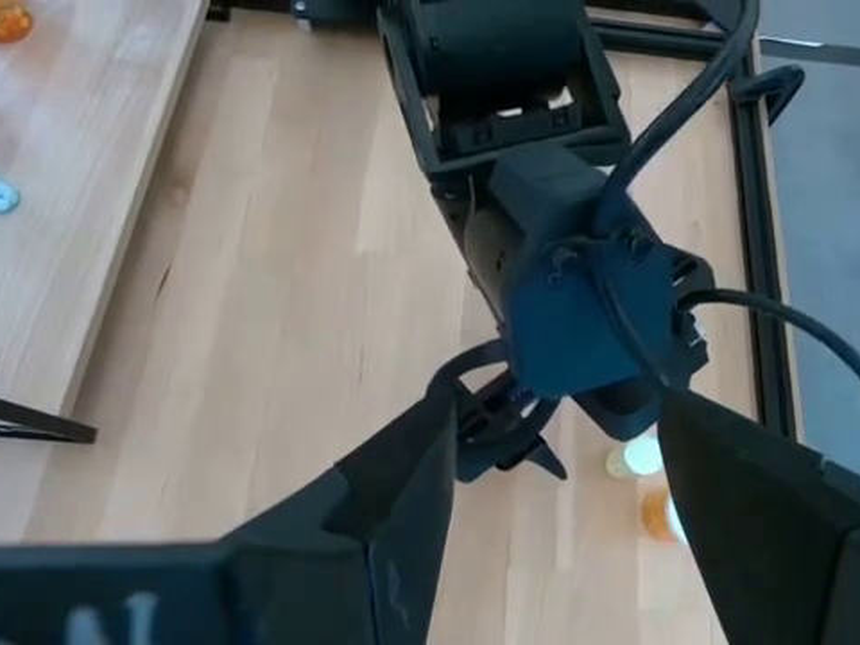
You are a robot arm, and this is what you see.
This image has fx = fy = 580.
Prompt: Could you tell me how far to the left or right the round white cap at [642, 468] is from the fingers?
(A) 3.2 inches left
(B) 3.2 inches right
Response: (B) 3.2 inches right

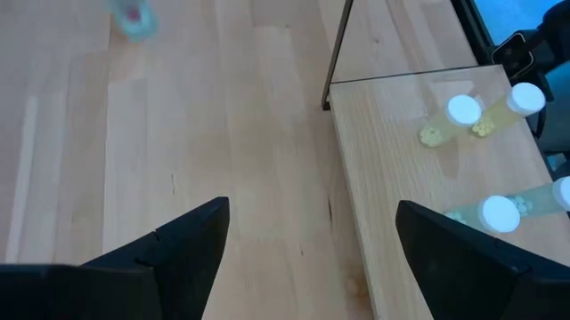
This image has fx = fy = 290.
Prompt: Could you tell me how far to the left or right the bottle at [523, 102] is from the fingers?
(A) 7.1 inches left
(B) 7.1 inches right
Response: (B) 7.1 inches right

